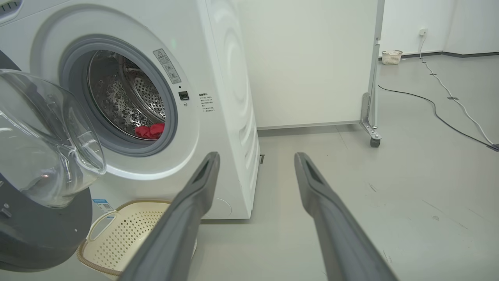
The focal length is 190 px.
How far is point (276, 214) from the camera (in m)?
0.682
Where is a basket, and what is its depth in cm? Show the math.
Pixel: (106, 252)
Opposite edges: (92, 269), (141, 200)
Size in pixels = √((141 − 92)² + (269 − 200)²) = 85 px
Physical size ≈ 23.6 cm
Distance from the camera = focal length × physical size ÷ size in pixels = 190 × 23.6 ÷ 85 = 52.8 cm
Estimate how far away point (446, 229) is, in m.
0.526
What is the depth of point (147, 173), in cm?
60.2
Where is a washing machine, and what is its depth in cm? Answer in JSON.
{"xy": [144, 57], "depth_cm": 41.6}
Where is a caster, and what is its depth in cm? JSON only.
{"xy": [375, 141], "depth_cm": 90.4}
